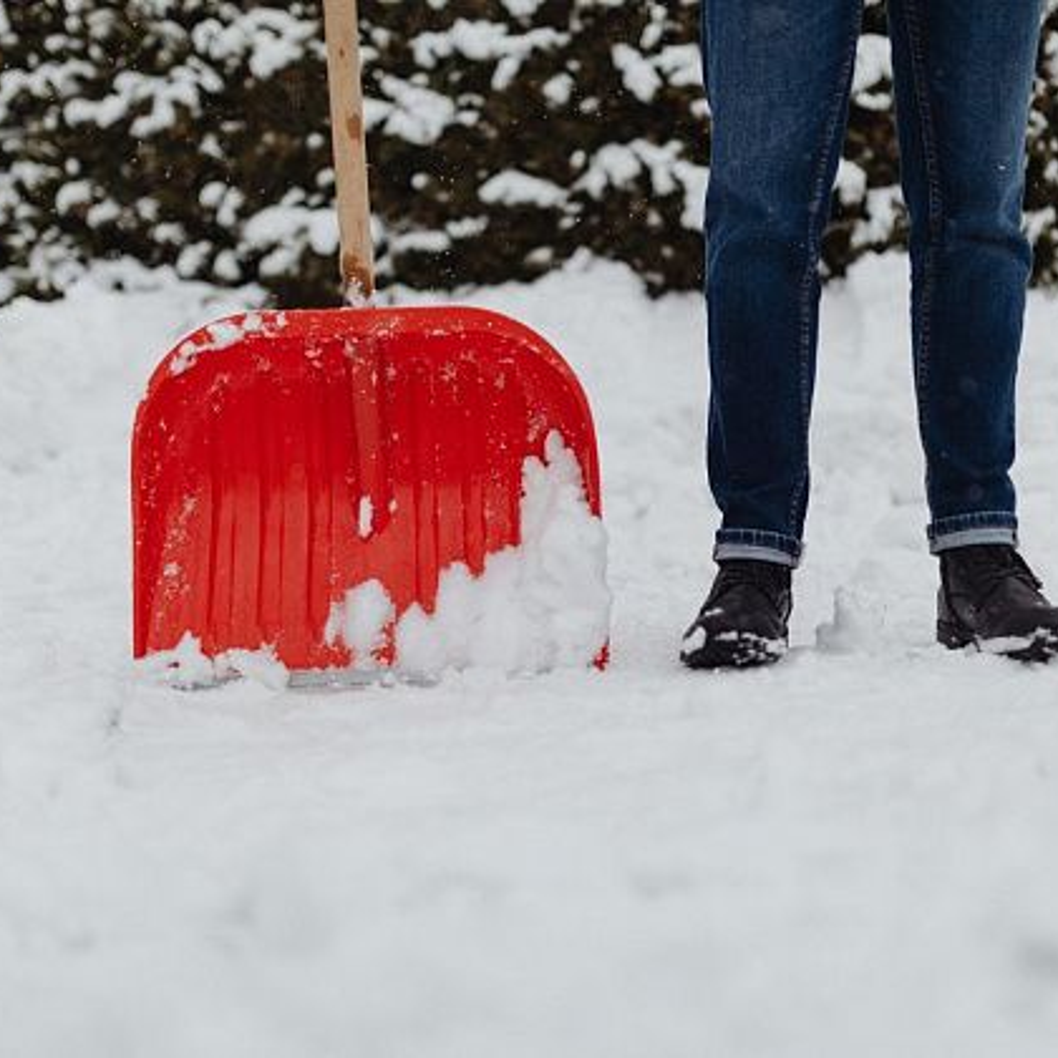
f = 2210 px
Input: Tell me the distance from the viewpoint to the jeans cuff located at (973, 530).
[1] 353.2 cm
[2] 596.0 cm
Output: 1
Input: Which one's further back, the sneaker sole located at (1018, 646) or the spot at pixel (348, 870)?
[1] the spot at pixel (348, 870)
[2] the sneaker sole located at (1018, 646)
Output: 2
